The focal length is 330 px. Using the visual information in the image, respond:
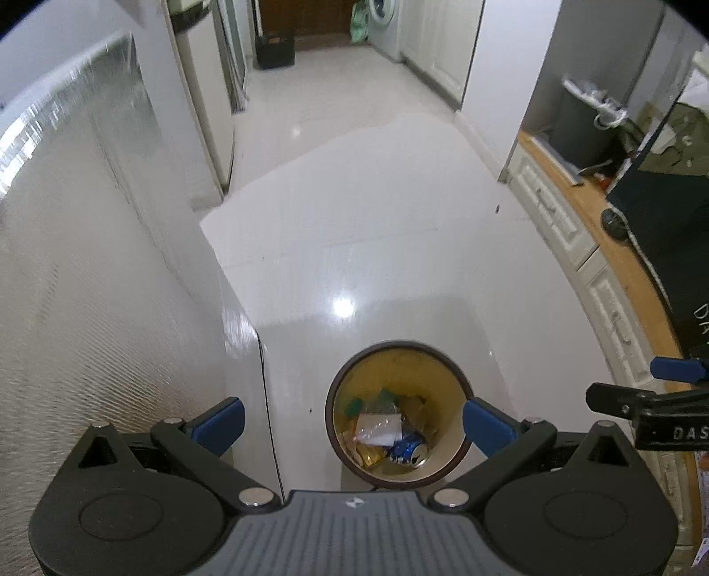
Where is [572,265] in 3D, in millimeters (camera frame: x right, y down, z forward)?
(710, -187, 891)

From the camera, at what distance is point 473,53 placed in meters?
0.969

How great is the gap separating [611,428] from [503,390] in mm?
784

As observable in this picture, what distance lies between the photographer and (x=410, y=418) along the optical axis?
652mm

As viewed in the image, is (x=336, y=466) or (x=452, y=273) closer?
(x=336, y=466)

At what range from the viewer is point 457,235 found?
3.279 ft

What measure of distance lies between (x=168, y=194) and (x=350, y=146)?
107.1 cm

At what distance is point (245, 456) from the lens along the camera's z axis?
17.32 inches

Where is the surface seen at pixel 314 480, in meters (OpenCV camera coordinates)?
(-0.087, 0.355, 0.683)

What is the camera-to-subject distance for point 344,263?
94.2 cm

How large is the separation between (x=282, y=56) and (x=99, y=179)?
218.3 cm

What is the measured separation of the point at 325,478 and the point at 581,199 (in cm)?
104.3

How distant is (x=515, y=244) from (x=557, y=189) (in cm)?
24.4

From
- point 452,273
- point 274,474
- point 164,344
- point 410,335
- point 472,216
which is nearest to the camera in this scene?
point 164,344

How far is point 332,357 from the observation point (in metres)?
0.817

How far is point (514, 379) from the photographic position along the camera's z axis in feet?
2.608

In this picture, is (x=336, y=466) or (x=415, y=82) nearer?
(x=336, y=466)

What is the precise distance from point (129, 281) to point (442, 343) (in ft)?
2.456

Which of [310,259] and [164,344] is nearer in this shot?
[164,344]

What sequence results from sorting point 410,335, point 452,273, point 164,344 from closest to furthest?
point 164,344 → point 410,335 → point 452,273

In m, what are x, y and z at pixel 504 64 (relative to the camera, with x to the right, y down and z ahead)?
(0.548, -0.938, 0.825)

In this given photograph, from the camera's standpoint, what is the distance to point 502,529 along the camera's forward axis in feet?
0.152

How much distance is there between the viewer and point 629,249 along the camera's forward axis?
27.24 inches
